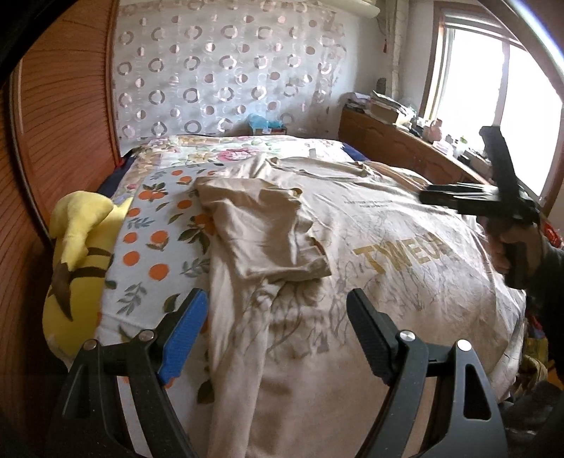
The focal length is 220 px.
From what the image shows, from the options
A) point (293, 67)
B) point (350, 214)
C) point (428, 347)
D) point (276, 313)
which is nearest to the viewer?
point (428, 347)

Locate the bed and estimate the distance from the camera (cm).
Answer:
[166,226], 22.1 cm

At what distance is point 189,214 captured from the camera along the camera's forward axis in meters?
0.241

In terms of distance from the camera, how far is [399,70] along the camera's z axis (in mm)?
1409

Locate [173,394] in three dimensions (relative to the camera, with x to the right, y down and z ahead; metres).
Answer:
(-0.066, 0.101, 0.102)

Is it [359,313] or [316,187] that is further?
[316,187]

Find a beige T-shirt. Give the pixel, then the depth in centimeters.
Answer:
[370, 282], 19.2 centimeters

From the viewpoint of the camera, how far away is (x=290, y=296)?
6.83 inches

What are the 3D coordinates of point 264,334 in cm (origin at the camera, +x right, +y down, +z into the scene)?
(-0.8, 6.8, 14.3)

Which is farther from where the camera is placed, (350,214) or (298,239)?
(350,214)

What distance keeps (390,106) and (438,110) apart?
0.567 meters

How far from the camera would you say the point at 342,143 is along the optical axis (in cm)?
143.5

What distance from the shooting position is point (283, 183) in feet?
1.054

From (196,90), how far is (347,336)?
6.524 feet

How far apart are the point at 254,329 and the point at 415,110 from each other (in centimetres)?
225.8

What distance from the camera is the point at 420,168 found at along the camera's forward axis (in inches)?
51.14

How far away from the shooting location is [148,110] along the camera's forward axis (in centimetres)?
140.3

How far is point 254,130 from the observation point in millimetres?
1717

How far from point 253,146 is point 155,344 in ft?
4.108
